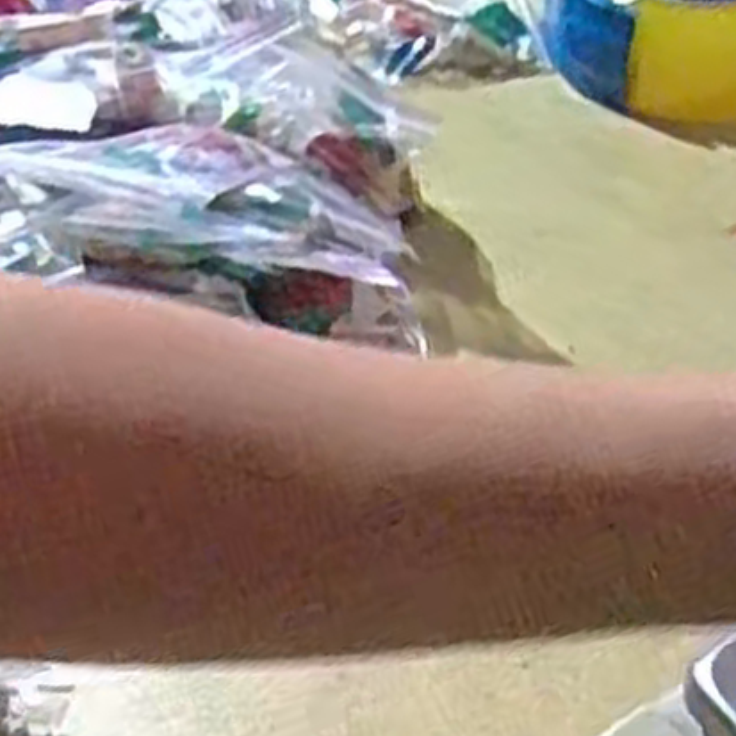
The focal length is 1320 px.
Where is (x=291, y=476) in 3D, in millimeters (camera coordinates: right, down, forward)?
(-15, 21, 259)

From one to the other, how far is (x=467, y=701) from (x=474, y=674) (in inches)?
0.40

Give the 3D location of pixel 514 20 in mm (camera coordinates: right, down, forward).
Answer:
(82, -193, 746)

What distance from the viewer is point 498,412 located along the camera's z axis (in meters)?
0.26

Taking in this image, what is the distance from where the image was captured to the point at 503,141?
68.7cm

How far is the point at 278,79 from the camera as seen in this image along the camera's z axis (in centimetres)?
59.5

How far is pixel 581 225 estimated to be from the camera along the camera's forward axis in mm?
643

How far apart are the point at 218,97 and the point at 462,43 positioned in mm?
186

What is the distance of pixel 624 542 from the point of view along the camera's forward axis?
10.60 inches

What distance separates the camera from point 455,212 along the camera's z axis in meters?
0.65

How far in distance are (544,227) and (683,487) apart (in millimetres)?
392

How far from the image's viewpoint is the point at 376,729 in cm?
41.9

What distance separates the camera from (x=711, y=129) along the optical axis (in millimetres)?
712

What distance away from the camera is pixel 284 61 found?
59.4cm

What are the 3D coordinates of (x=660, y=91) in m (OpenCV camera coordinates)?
(0.154, -0.145, 0.700)
